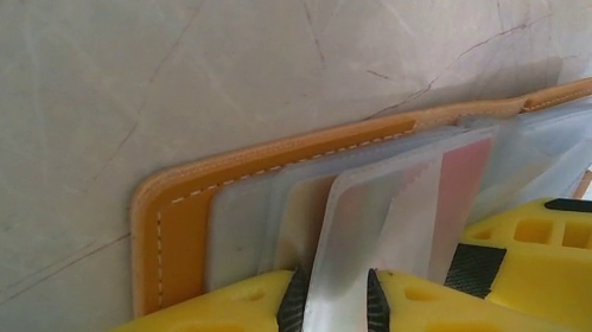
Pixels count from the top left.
**Is the card holder located at (172,204) positioned to the left or right of the gripper in this frame?**
left

**If I want the jaws centered on the card holder located at (172,204) vertically in the wrist view, how far up or down do I go?**
up 3.1 cm

**Distance of the card holder located at (172,204) from the lens?**
approx. 6.9 cm

